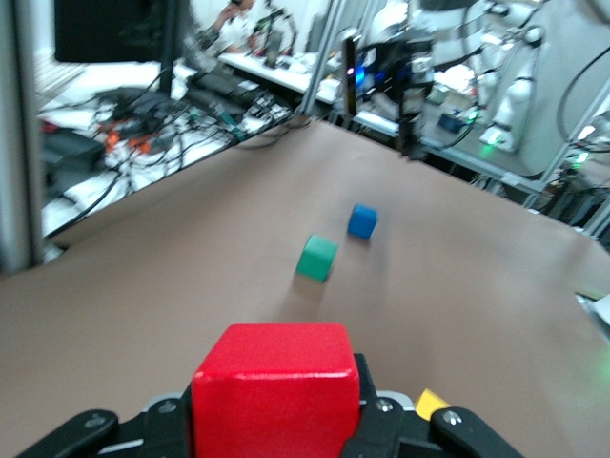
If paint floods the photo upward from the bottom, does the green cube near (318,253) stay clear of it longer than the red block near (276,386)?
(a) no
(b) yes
b
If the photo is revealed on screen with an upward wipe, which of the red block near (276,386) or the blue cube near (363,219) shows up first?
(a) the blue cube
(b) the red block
b
